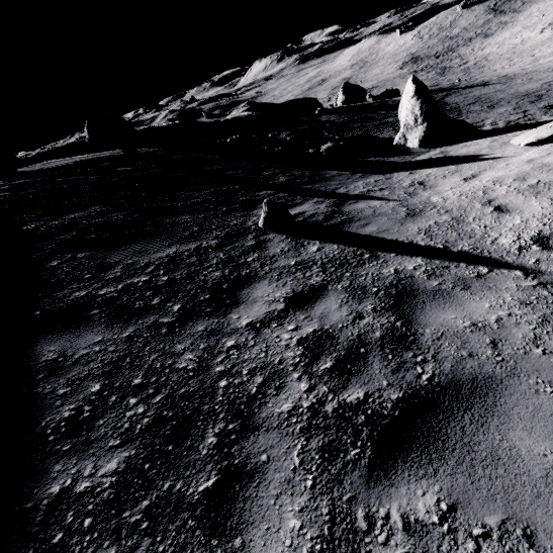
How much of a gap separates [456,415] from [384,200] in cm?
560

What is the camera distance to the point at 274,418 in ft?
8.40

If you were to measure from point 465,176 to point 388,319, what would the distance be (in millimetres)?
6008

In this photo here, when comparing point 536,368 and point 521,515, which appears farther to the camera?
point 536,368

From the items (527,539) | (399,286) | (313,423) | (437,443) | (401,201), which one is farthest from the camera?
(401,201)

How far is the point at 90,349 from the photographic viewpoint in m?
3.44

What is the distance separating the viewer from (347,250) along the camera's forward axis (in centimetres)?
509

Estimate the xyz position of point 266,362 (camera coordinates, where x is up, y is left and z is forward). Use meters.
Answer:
(-0.82, 0.10, 3.11)

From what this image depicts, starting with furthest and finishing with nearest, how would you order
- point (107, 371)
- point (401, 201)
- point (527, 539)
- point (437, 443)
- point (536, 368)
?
point (401, 201), point (107, 371), point (536, 368), point (437, 443), point (527, 539)

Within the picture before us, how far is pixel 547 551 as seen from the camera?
1.65 meters

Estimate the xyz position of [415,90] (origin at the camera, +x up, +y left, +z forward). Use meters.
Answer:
(7.47, -5.56, 12.87)

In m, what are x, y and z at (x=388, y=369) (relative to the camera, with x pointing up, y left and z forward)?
(-0.81, -0.98, 2.84)

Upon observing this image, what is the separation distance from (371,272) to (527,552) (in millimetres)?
3094

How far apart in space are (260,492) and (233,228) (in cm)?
509

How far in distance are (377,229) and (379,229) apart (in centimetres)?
3

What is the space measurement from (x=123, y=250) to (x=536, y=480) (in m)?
5.94

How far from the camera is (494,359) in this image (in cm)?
278

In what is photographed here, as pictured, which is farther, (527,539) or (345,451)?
(345,451)

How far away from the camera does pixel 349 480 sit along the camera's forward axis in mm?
2075

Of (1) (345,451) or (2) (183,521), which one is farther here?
(1) (345,451)

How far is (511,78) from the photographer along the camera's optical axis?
104ft

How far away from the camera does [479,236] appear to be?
4942 millimetres

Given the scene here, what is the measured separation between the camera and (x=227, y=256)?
5.38m
